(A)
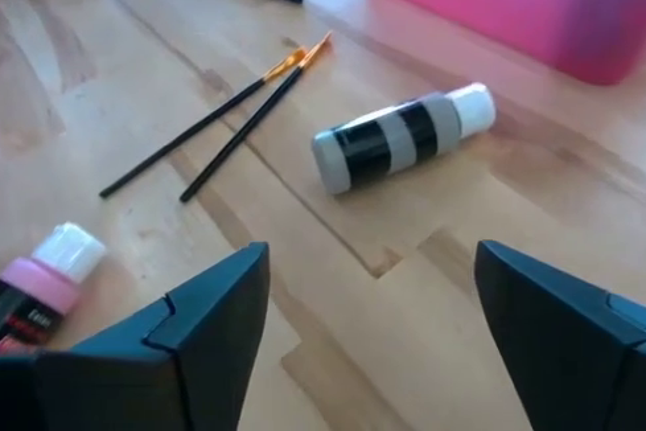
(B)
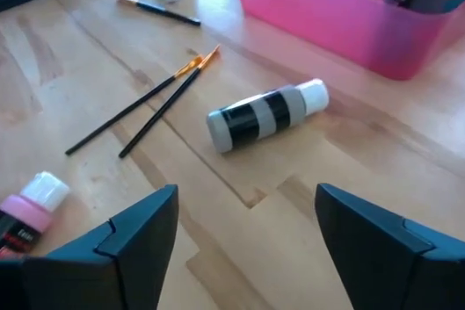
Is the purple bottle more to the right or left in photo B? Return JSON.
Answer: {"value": "left"}
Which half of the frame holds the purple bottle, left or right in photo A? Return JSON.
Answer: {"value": "left"}
